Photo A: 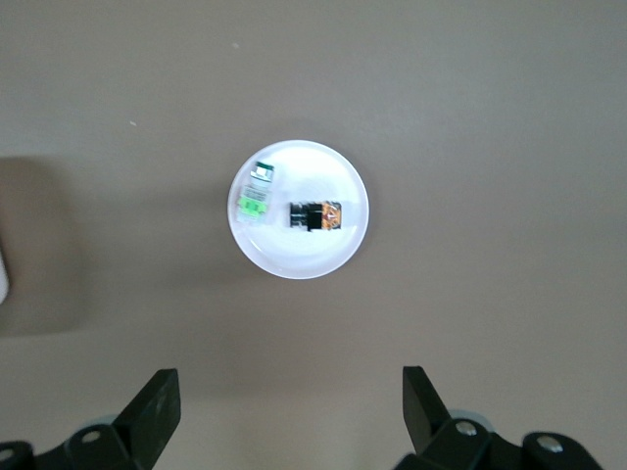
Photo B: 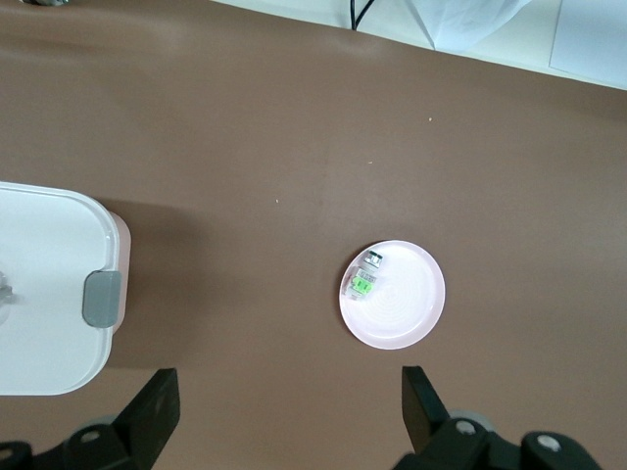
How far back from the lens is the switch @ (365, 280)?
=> 61.2 centimetres
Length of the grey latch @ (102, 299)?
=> 6.6 centimetres
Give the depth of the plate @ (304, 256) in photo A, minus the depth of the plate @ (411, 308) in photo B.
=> -12.7 centimetres
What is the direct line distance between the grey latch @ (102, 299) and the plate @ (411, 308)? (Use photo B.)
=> 47.2 centimetres
